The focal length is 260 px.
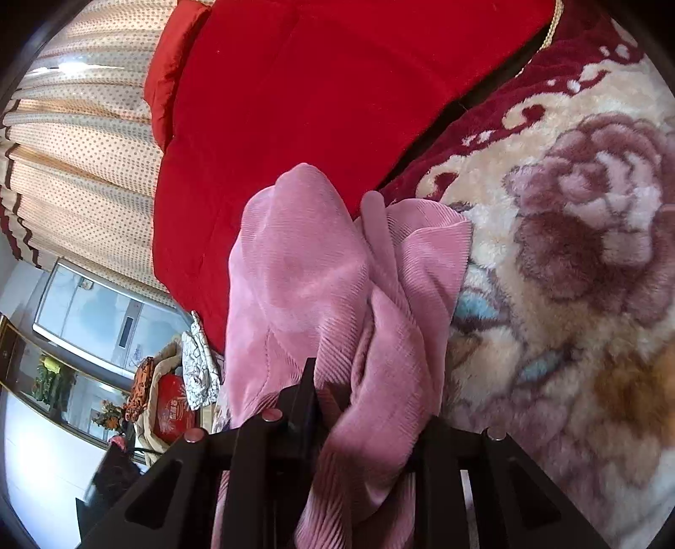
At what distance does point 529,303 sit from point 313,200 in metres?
0.12

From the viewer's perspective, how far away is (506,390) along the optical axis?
0.09 metres

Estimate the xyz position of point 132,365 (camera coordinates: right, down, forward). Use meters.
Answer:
(-1.160, 0.375, 1.048)

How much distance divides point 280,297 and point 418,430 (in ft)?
0.29

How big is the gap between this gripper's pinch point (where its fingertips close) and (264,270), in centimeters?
6.6

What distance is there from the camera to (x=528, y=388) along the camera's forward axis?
85 mm

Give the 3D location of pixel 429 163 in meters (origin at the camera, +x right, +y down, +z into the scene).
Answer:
(0.083, -0.127, 0.213)

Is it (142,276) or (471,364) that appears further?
(142,276)

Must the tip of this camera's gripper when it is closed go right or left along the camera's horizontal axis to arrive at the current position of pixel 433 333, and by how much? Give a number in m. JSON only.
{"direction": "right", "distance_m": 0.046}

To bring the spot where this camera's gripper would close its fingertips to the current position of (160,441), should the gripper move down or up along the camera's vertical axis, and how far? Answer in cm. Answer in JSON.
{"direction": "down", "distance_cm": 52.0}

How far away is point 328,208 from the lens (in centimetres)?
13.4

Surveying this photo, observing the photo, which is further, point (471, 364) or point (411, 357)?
point (471, 364)

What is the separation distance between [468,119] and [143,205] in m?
1.16

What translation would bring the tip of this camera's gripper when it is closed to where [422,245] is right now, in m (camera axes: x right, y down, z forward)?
(0.047, -0.068, 0.019)

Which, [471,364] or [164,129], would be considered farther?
[164,129]

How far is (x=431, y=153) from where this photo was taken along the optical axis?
219 mm

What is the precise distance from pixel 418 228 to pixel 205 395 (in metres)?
0.96

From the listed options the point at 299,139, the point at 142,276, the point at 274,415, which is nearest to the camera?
the point at 274,415

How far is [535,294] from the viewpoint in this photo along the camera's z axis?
0.10 m

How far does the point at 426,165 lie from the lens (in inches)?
8.54

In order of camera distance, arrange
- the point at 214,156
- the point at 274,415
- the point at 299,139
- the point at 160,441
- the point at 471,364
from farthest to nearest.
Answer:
the point at 160,441 > the point at 214,156 > the point at 299,139 > the point at 471,364 > the point at 274,415

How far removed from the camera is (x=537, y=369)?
8.4cm

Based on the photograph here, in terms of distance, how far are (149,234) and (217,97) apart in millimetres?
889

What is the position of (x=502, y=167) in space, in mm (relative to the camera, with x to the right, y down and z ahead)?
(105, -85, 131)

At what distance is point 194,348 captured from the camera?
0.87 m

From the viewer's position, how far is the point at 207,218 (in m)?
0.53

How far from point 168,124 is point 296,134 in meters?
0.42
